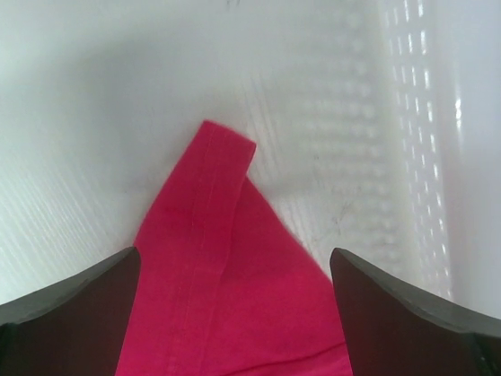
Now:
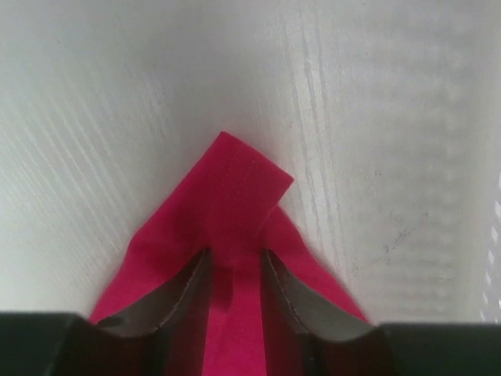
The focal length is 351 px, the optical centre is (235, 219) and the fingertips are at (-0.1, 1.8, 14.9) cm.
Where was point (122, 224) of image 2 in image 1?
[126, 217]
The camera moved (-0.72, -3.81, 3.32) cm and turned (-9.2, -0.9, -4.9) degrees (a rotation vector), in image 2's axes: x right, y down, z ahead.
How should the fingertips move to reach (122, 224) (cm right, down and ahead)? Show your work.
In image 1: (126, 217)
Lens distortion: small
With the camera's turn undone = (126, 217) rotated by (9.2, 0.9, 4.9) degrees = (133, 151)
Parallax in y = 151 - 224 = -73 px
Pixels from centre = 151 - 219 = -68 px
Depth = (focal length · move down - pixels from centre · move ahead) / parallax = (351 · (-3.81) - (-68) · 3.32) / (-73) = (-1337.31 - (-225.76)) / (-73) = -1111.55 / (-73) = 15.2 cm
Right of the camera = (x - centre x) · depth / focal length = (122 - 235) · 15.2 / 351 = -4.9 cm
Down from the camera = (y - centre y) · depth / focal length = (224 - 219) · 15.2 / 351 = 0.2 cm
From the fingertips = (right, down, depth) - fingertips = (-4.9, 0.2, 15.2) - (-0.1, 1.8, 14.9) = (-4.8, -1.6, 0.3) cm
Between the fingers? maybe
